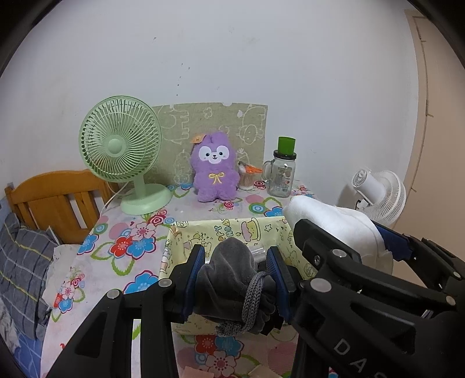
Operator: Looking at the picture, what's the actual width of the purple plush toy?
Robot: 122 millimeters
Operator: Who's farther from the camera here, the green lid or the green desk fan?
Robot: The green lid
Operator: Depth-wise, the purple plush toy or the yellow cartoon-print fabric box: which comes first?
Robot: The yellow cartoon-print fabric box
